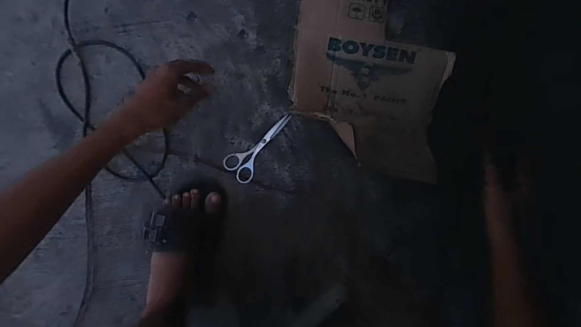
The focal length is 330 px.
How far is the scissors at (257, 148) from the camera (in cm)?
61.5
